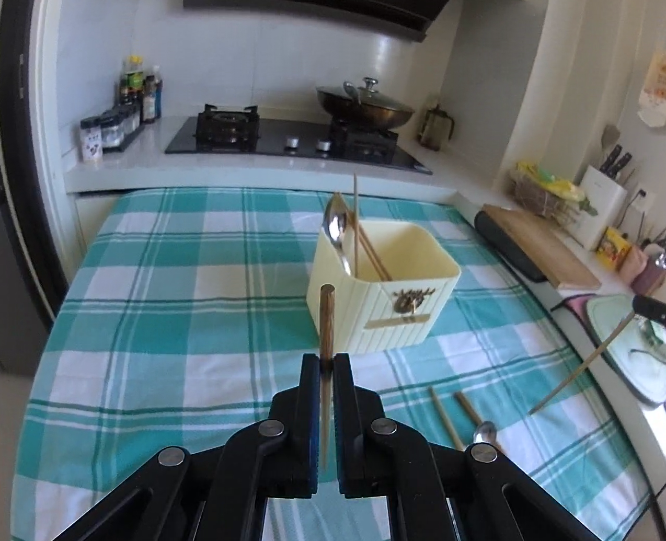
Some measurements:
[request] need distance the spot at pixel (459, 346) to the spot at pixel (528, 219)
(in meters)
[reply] 0.537 meters.
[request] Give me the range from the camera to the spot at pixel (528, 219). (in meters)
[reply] 0.774 meters.
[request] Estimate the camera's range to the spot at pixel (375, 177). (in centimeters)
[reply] 78.5 centimeters.
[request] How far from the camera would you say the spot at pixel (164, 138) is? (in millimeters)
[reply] 782 millimeters.
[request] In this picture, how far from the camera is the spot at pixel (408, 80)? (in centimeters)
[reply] 116.6 centimeters.
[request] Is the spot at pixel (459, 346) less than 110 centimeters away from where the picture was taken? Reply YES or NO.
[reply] YES.
